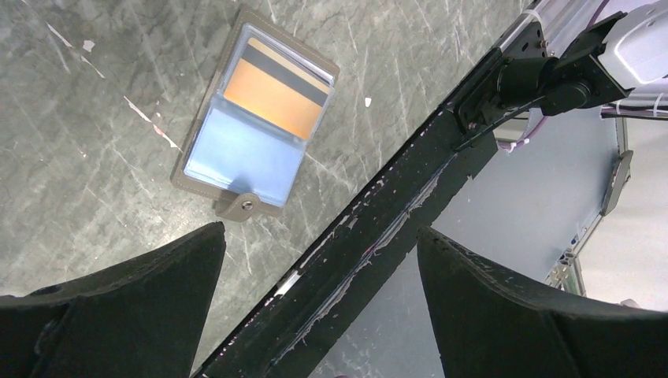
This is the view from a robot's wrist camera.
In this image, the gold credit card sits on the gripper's left.
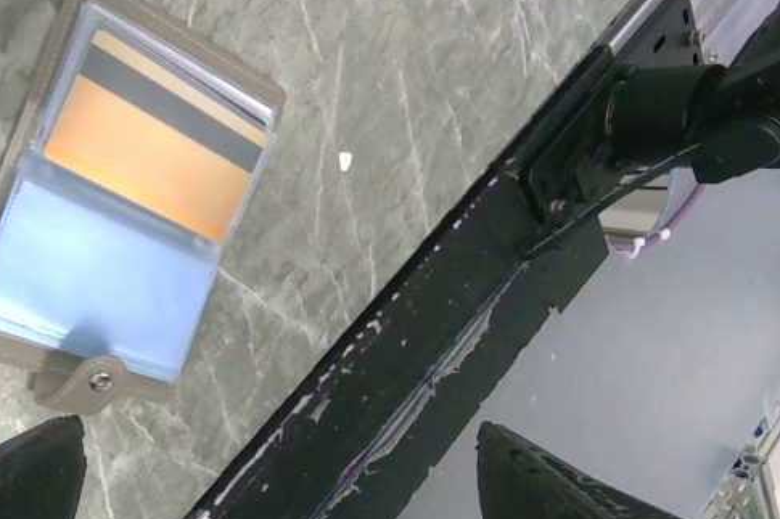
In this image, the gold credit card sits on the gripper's left.
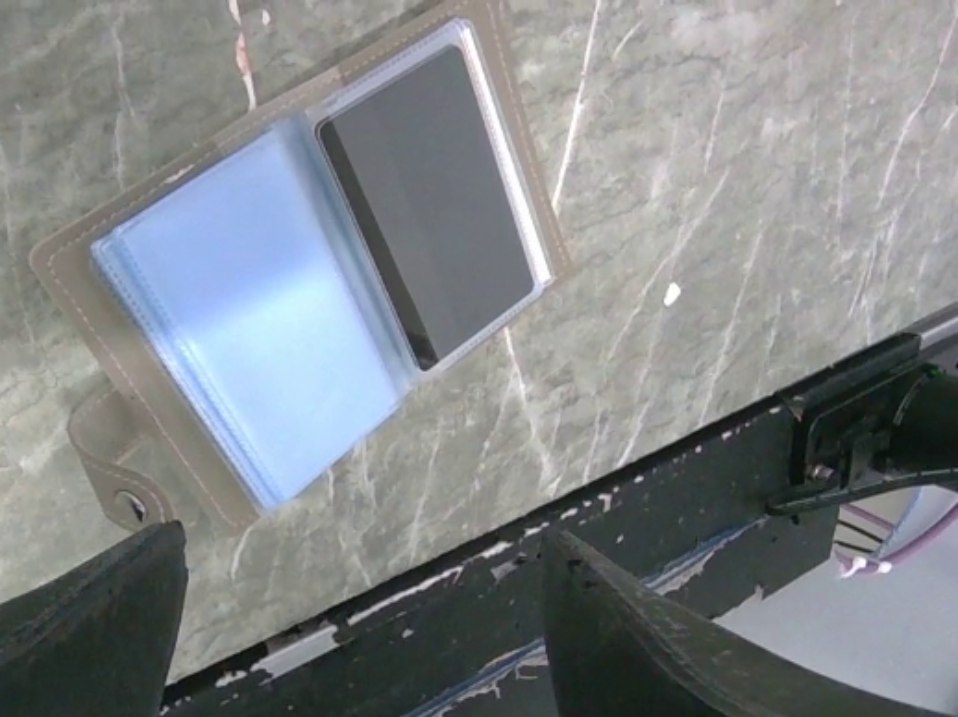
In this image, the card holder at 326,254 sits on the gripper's left.
